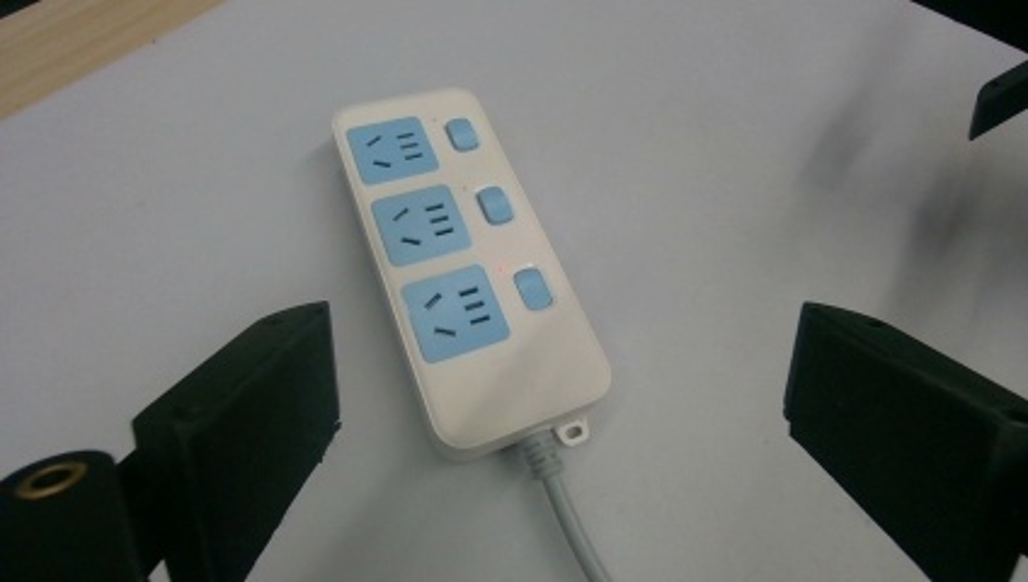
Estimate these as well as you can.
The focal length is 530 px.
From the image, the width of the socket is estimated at 3.4 centimeters.
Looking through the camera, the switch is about 21.3 centimeters away.
